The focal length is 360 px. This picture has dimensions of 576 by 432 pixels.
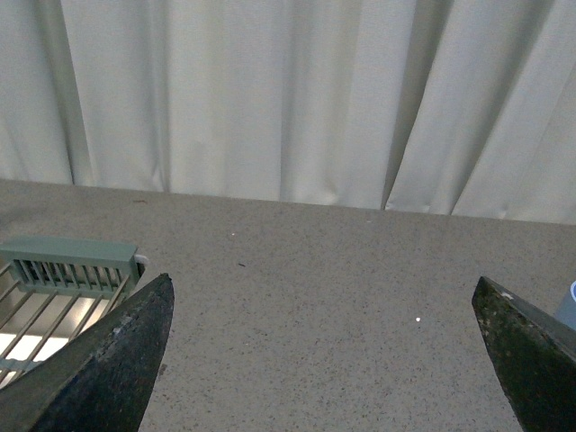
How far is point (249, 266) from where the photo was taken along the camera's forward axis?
1.678 feet

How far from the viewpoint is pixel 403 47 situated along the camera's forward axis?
0.50m

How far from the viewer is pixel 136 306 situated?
83 millimetres

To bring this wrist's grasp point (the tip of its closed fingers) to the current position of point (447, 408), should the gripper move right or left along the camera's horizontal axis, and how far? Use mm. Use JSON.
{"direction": "right", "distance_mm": 152}

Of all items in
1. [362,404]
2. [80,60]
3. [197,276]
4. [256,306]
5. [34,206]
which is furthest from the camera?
[34,206]

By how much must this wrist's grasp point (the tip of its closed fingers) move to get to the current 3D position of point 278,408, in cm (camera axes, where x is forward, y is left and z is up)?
(24.4, 1.7, -15.9)

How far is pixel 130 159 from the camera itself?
25.28 inches

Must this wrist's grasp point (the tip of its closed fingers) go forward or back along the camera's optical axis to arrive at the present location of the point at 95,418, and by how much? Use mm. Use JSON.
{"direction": "back", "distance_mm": 34}

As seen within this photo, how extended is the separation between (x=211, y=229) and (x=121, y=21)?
333 millimetres

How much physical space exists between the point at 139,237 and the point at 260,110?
27.4cm

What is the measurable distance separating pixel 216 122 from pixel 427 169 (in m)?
0.36

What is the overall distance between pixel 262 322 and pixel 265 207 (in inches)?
10.18

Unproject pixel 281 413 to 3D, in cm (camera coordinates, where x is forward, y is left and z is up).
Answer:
(34.2, 0.6, -18.4)

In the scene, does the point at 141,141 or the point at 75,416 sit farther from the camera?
the point at 141,141

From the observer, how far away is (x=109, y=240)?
54.4cm

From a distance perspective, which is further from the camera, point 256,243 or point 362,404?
point 256,243

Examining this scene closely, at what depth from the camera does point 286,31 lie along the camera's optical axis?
51.3 cm

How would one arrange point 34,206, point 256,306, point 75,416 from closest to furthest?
point 75,416
point 256,306
point 34,206

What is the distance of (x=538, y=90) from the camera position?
520 mm

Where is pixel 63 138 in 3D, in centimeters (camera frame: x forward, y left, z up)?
(63.2, 39.7, 14.8)

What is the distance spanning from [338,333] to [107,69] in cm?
51.7

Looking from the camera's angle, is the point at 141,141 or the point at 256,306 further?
the point at 141,141

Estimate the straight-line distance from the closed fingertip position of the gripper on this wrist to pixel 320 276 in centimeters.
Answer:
40.9

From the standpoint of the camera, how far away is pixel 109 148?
626 millimetres

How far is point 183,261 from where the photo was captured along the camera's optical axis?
0.51m

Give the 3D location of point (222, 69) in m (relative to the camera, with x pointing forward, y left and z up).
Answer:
(0.545, 0.098, 0.231)

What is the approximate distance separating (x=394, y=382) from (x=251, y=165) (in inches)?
16.07
